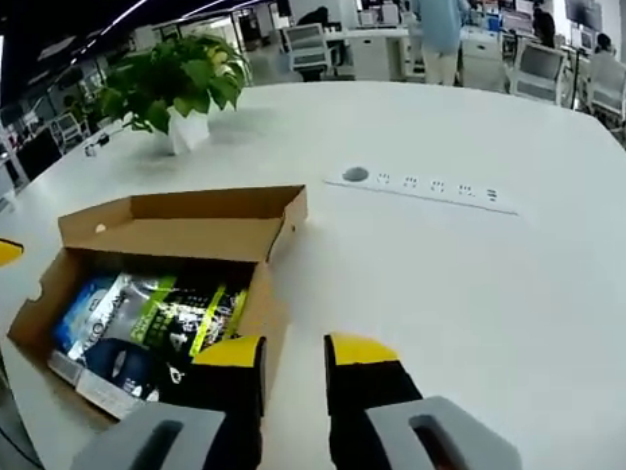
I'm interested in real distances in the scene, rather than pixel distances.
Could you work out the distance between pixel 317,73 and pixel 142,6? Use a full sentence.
Pixel 142,6 lies at a distance from pixel 317,73 of about 474.4 cm.
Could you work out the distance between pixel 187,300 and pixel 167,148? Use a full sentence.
Pixel 167,148 lies at a distance from pixel 187,300 of about 56.4 cm.
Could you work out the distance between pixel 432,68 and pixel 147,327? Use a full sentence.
Pixel 147,327 lies at a distance from pixel 432,68 of about 272.9 cm.
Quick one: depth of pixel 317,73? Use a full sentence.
The camera sees pixel 317,73 at a depth of 296.3 cm.
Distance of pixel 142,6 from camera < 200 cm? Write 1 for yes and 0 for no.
0
